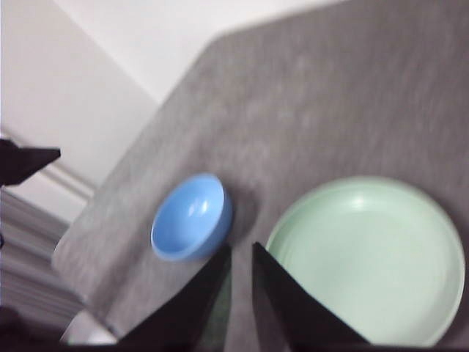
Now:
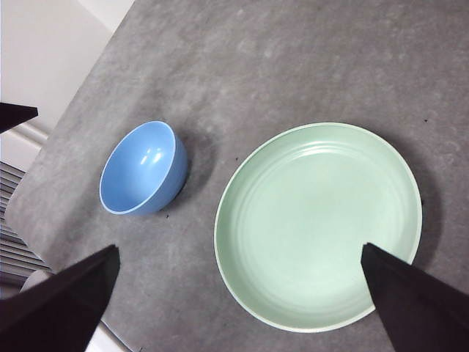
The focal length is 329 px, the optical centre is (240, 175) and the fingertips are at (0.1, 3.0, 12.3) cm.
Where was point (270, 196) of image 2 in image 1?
[311, 248]
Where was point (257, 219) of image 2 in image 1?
[300, 268]
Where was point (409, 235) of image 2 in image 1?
[450, 293]
